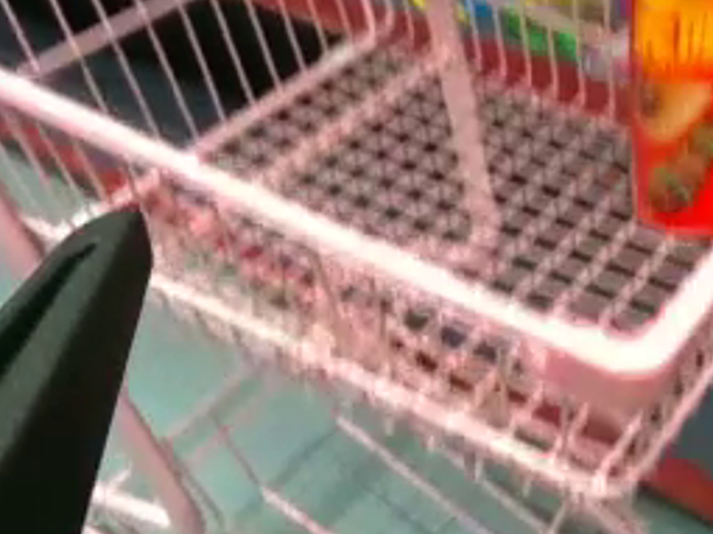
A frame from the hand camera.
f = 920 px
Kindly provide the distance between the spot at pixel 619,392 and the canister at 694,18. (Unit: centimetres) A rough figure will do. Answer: around 21 centimetres
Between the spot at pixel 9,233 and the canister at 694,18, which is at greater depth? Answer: the spot at pixel 9,233
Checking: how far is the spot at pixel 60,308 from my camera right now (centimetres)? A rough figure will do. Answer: around 11 centimetres
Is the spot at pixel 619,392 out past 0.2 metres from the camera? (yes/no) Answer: yes
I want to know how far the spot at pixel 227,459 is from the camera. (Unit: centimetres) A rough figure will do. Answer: around 113 centimetres
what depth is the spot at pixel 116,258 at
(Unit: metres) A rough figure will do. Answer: around 0.12 metres
